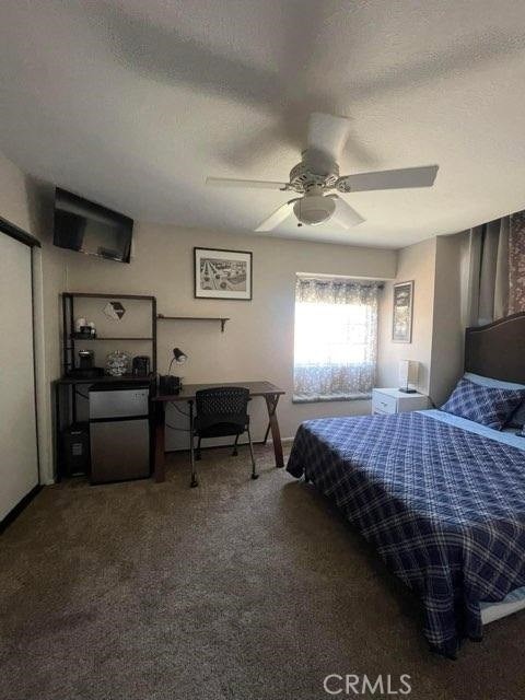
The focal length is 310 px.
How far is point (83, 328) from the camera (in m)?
2.85
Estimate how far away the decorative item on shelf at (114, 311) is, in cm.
304.3
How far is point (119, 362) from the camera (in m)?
2.94
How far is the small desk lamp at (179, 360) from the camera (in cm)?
316.7
